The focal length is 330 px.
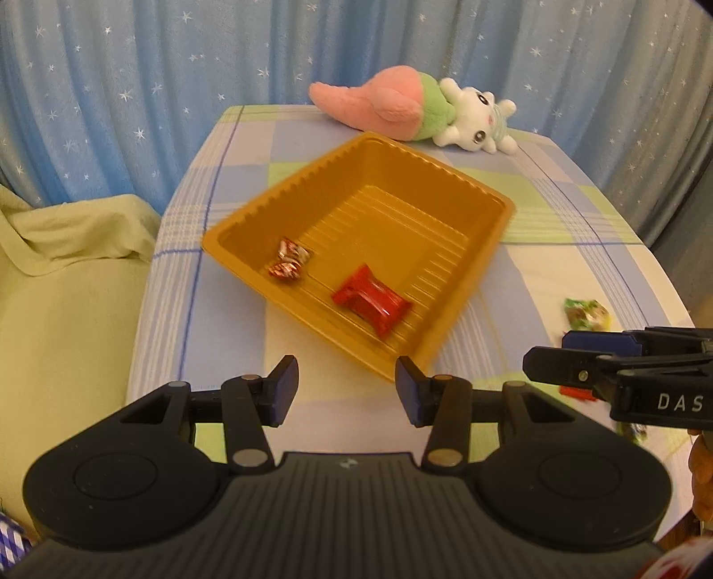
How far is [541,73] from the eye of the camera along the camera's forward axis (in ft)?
1.977

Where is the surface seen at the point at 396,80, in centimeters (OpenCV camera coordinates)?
(7.8, -32.4, 46.0)

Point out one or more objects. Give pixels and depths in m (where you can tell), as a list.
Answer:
- orange plastic tray (478, 269): 0.274 m
- pale green cloth (58, 276)
- blue starred curtain (178, 89): 0.598 m
- pink-and-white plush toy (415, 112): 0.456 m
- small red-and-silver candy (287, 267): 0.315 m
- red snack packet (372, 301): 0.285 m

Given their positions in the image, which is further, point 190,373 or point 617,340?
point 190,373

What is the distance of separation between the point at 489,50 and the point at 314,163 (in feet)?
2.114

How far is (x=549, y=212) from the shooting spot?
0.462 m

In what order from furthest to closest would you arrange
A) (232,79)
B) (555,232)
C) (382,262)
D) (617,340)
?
(232,79) → (555,232) → (382,262) → (617,340)

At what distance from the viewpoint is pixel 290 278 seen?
0.327 meters

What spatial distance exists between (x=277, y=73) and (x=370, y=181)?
0.413 m

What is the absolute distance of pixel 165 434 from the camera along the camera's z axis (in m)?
0.062

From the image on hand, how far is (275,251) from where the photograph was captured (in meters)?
0.338

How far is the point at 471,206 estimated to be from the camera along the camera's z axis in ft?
1.216

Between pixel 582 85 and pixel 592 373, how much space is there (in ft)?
3.268

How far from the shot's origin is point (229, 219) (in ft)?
0.935

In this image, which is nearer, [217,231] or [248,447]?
[248,447]

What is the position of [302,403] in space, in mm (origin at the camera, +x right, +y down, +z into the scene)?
(-37, 96, 252)

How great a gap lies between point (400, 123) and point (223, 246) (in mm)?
354

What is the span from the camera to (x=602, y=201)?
1.714 feet
